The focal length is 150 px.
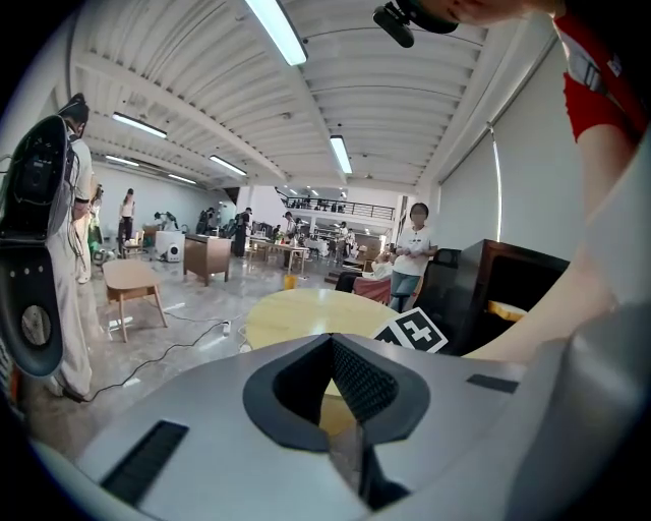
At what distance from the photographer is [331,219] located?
14.752ft

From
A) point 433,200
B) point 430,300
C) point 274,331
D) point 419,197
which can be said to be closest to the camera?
point 274,331

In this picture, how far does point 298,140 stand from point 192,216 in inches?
162.16

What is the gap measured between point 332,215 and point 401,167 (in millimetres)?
2277

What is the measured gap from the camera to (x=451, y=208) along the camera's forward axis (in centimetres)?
202.4

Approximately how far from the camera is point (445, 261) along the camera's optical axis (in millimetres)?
1299

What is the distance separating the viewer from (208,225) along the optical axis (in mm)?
4045

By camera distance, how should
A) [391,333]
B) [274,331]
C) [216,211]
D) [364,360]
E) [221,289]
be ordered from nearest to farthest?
[364,360] → [391,333] → [274,331] → [221,289] → [216,211]

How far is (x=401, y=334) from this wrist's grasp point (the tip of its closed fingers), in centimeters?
9.9

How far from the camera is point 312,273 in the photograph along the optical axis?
4.189m

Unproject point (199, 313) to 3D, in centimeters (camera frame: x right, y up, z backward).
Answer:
(-139.8, -61.1, -134.9)

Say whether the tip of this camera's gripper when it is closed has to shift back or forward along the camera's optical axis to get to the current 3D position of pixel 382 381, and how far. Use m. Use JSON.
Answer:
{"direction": "back", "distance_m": 0.048}

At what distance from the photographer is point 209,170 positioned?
148.71 inches

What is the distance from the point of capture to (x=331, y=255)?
15.041 ft

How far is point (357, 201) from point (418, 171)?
192.1 centimetres

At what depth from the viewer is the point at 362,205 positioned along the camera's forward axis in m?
4.367

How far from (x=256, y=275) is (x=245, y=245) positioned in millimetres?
1715

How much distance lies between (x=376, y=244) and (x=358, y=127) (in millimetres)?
3104

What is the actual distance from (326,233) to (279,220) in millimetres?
1484

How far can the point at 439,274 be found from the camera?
4.312 feet

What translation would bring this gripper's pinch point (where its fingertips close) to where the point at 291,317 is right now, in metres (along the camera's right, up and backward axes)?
(-0.124, -0.140, -0.363)

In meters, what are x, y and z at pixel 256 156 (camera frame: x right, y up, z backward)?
(-1.660, 2.414, -3.049)

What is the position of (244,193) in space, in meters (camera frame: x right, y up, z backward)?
(-2.545, 1.993, -4.205)

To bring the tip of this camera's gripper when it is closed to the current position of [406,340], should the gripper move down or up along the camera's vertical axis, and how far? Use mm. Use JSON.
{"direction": "down", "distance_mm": 41}

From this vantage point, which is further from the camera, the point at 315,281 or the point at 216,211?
the point at 216,211

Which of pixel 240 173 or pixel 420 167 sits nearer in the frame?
pixel 420 167
